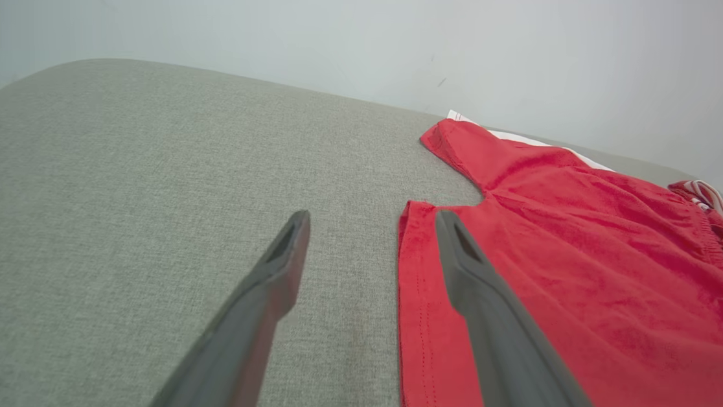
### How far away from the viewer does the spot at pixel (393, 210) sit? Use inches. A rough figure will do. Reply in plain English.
9 inches from the camera.

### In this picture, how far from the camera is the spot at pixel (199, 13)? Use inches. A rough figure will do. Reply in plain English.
About 19 inches.

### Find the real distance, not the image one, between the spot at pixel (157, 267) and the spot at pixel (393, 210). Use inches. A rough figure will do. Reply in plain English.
I'd say 6 inches.

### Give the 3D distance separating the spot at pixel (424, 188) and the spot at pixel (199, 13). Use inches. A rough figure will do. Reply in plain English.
~19 inches

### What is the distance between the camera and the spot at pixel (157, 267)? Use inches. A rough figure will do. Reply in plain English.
About 7 inches.

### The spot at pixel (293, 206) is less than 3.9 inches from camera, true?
No

